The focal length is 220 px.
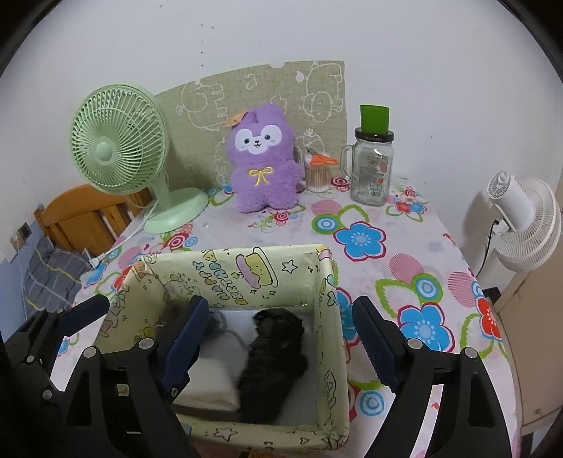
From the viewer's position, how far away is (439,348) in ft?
0.551

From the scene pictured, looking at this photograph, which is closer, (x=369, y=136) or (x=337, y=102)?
(x=369, y=136)

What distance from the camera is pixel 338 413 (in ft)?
0.265

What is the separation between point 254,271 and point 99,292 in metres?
0.333

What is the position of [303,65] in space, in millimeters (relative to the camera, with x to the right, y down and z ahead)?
(48, -363, 335)

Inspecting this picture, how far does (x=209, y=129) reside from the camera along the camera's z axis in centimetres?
44.0

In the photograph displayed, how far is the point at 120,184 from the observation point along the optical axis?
0.299 meters

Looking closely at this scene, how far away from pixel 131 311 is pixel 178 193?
386 millimetres

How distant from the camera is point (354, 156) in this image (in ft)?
1.144

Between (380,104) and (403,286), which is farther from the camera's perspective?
(380,104)

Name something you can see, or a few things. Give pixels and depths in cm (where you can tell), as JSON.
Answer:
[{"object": "purple plush toy", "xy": [262, 166], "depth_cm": 37.1}, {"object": "green fan", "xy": [120, 148], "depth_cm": 25.2}, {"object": "glass jar", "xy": [371, 173]}, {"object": "flowered table", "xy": [405, 254], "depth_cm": 28.1}]

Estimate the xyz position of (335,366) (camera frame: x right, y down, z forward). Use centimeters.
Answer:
(3.1, 6.9, 10.3)

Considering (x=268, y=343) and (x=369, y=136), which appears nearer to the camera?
(x=268, y=343)

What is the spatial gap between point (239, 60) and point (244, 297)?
45.6cm

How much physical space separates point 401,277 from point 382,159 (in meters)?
0.202

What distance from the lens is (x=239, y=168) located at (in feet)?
1.271

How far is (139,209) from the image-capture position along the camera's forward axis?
1.770 feet

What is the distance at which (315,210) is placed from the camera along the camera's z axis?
392 millimetres
